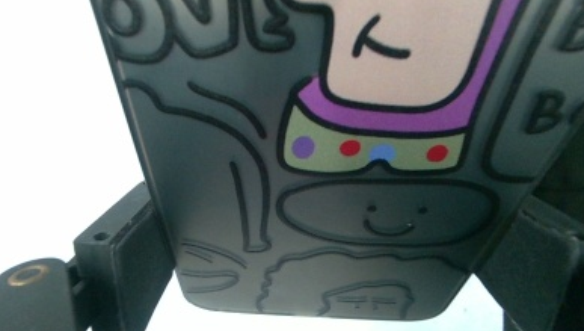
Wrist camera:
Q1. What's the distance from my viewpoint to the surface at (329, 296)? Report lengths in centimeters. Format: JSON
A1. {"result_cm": 8.6}

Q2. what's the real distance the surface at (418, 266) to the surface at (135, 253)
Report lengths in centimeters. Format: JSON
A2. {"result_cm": 6.3}

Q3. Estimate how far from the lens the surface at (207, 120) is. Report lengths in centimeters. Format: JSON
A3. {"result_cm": 5.5}

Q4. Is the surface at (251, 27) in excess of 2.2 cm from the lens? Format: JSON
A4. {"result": true}

